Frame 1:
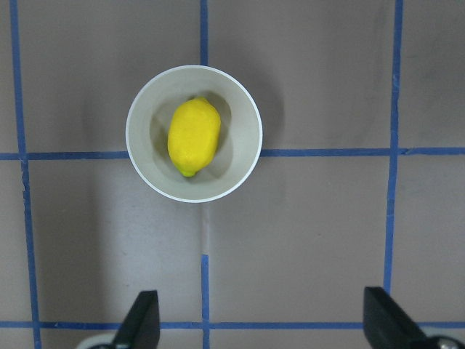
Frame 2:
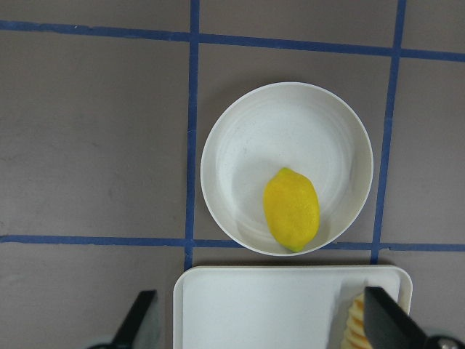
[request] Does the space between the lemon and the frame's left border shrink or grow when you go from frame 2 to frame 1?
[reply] Shrink.
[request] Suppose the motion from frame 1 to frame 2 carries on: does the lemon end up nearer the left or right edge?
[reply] Right.
